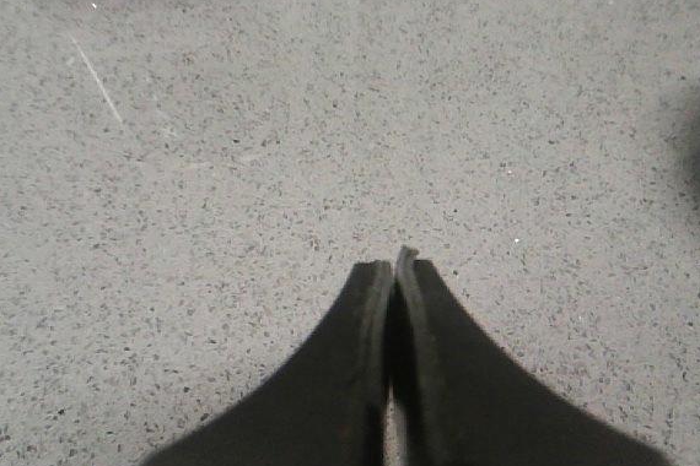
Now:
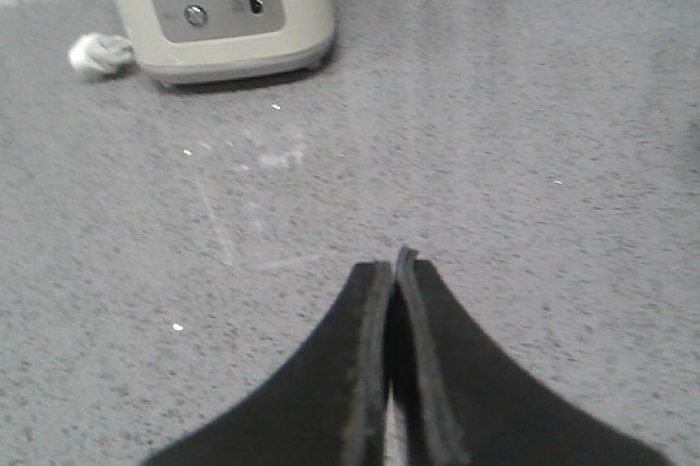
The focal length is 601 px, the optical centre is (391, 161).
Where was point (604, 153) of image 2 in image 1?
[564, 135]
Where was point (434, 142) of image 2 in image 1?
[377, 101]
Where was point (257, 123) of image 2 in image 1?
[163, 47]
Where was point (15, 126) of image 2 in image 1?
out of view
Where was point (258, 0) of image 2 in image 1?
out of view
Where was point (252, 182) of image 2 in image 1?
[157, 141]
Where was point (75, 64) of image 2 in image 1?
out of view
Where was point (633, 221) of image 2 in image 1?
[583, 234]
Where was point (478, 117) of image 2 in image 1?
[430, 66]
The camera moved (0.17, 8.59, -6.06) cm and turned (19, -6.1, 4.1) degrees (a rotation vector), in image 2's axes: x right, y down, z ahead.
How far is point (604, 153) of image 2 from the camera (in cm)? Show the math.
In image 1: (564, 135)
Lens distortion: small
Corrected for the turn = (564, 135) rotated by (-19, 6.1, -4.1) degrees = (650, 326)
Shift in y = 326 − 153 = 173 px
Pixels from centre = 326 − 161 = 165 px
Depth = (focal length × move down − pixels from centre × move ahead) ÷ shift = (601 × 8.59 − 165 × (-6.06)) ÷ 173 = (5162.59 − (-999.9)) ÷ 173 = 6162.49 ÷ 173 = 35.6 cm
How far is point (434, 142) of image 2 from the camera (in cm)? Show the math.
In image 1: (377, 101)
Lens distortion: small
Corrected for the turn = (377, 101) rotated by (-19, 6.1, -4.1) degrees = (445, 302)
Shift in y = 302 − 142 = 160 px
Pixels from centre = 302 − 161 = 141 px
Depth = (focal length × move down − pixels from centre × move ahead) ÷ shift = (601 × 8.59 − 141 × (-6.06)) ÷ 160 = (5162.59 − (-854.46)) ÷ 160 = 6017.05 ÷ 160 = 37.6 cm
